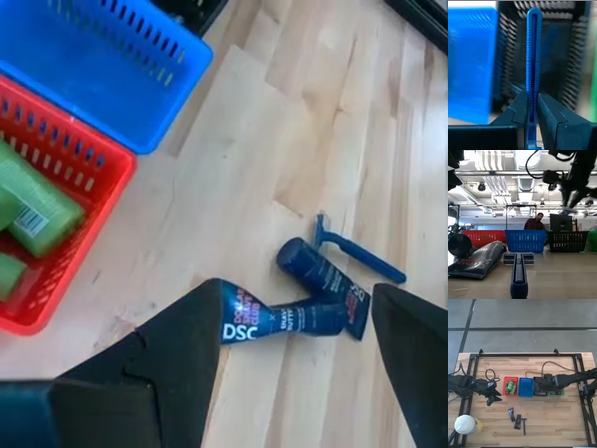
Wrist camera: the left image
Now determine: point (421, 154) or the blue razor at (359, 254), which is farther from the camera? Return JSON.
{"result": "point (421, 154)"}
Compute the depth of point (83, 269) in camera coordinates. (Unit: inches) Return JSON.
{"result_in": 10.2}
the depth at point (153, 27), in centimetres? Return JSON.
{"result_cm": 29.5}
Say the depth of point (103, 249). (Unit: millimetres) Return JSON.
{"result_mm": 269}
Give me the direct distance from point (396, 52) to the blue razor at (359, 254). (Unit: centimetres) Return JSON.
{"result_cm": 34.3}
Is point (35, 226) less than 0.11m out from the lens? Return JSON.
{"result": false}
